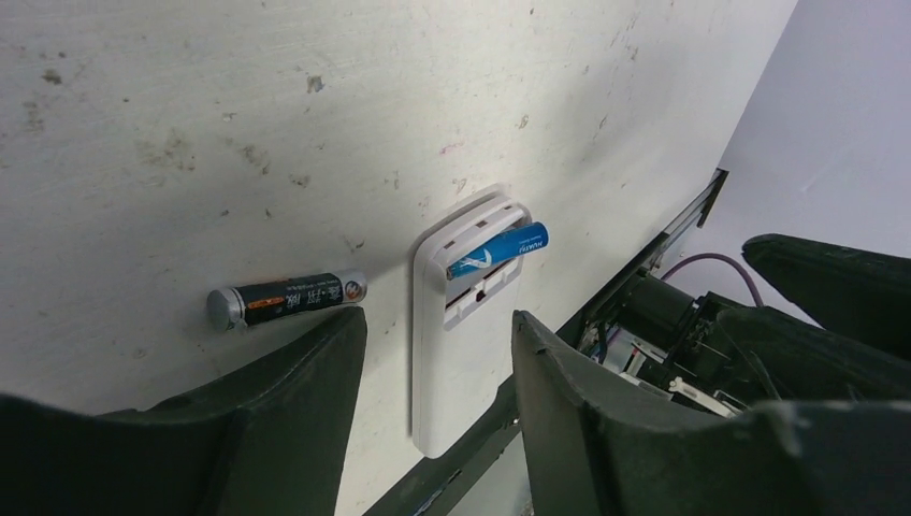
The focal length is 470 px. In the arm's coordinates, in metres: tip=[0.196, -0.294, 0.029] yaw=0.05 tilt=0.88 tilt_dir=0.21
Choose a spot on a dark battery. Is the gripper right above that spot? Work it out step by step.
Dark battery: pixel (251, 305)
Where the gripper would land: (391, 285)
Offset right in the image: about -0.046 m
Offset up in the image: about 0.034 m, after correcting for the viewing angle (in raw pixels, the point is below the landing spot)
Image right, in the arm's axes = (cos(yaw), sin(yaw)) = (cos(0.05), sin(0.05)) = (0.999, 0.050)
Image up, in the arm's axes = (-sin(yaw), cos(yaw)) = (-0.050, 0.999)
Move = offset right * image right + offset up * image up = -0.046 * (0.999, 0.050) + 0.034 * (-0.050, 0.999) = (-0.048, 0.032) m
New position = tip + move = (0.196, -0.294) + (-0.048, 0.032) = (0.148, -0.262) m
Length of the move = sqrt((-0.048)^2 + 0.032^2) = 0.058 m
Lined up (within 0.02 m)? 0.058 >= 0.02, so no
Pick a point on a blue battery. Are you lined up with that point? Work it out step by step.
Blue battery: pixel (520, 241)
Where the gripper would land: (391, 285)
Offset right in the image: about 0.044 m
Offset up in the image: about 0.003 m
Image right, in the arm's axes = (cos(yaw), sin(yaw)) = (cos(0.05), sin(0.05)) = (0.999, 0.050)
Image up, in the arm's axes = (-sin(yaw), cos(yaw)) = (-0.050, 0.999)
Move = offset right * image right + offset up * image up = 0.044 * (0.999, 0.050) + 0.003 * (-0.050, 0.999) = (0.044, 0.005) m
New position = tip + move = (0.196, -0.294) + (0.044, 0.005) = (0.240, -0.289) m
Length of the move = sqrt(0.044^2 + 0.005^2) = 0.044 m
Lined up (within 0.02 m)? 0.044 >= 0.02, so no
